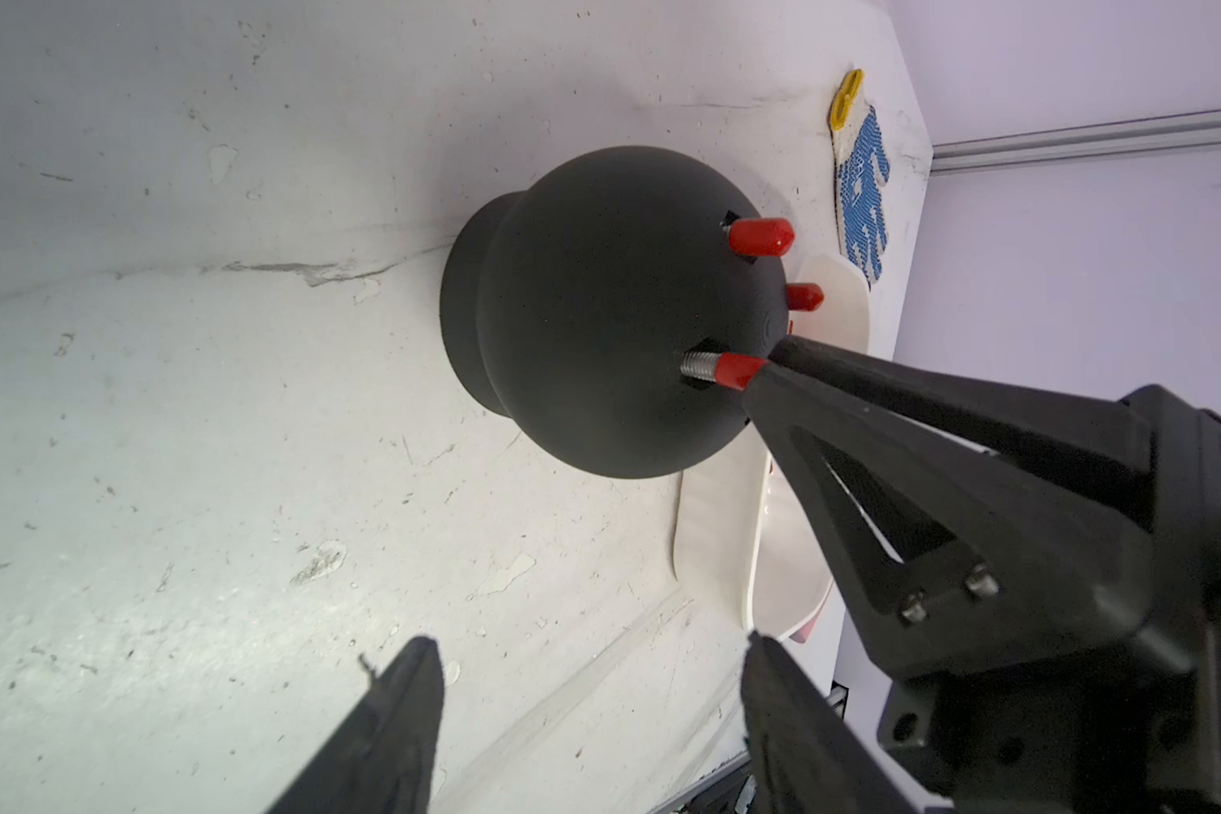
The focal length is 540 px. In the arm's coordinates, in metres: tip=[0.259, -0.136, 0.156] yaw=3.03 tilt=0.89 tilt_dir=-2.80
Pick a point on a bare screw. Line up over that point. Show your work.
Bare screw: pixel (982, 584)
Going straight down, the gripper lands at: (304, 483)
Offset right in the image ≈ 0.068 m
Offset up in the image ≈ 0.005 m (as if seen from straight overhead; perspective puts the point's pixel below the landing spot)
Image right, in the arm's axes = (cos(yaw), sin(yaw)) = (cos(3.03), sin(3.03)) = (-0.994, 0.111)
Image up, in the arm's axes = (-sin(yaw), cos(yaw)) = (-0.111, -0.994)
Move = offset right × image right + offset up × image up = 0.068 × (-0.994, 0.111) + 0.005 × (-0.111, -0.994) = (-0.068, 0.003) m
New position = tip + move = (0.259, -0.136) + (-0.068, 0.003) = (0.191, -0.133) m
Length of the move = √((-0.068)² + 0.003²) = 0.068 m
Lined up before the move (within 0.02 m)? 0.068 ≥ 0.02, so no
